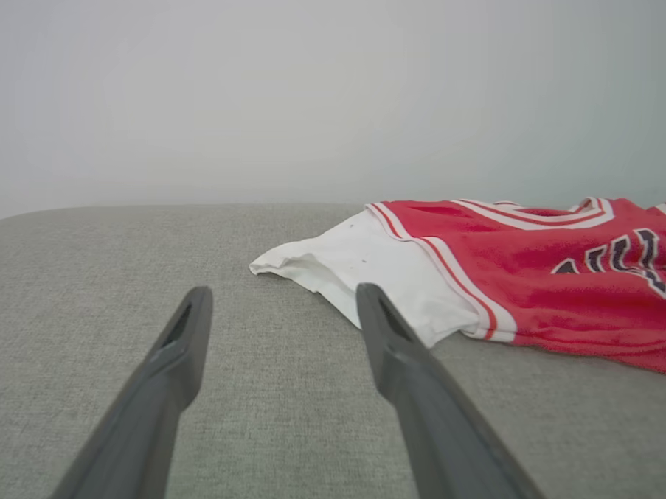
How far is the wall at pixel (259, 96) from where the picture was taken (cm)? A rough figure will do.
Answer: 43
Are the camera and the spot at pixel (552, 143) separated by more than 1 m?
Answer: no
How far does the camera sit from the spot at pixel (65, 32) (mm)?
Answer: 359
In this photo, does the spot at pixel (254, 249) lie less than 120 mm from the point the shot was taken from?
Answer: no
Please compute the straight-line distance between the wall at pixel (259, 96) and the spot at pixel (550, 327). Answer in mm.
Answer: 380
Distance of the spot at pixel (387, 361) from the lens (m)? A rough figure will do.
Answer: 0.08
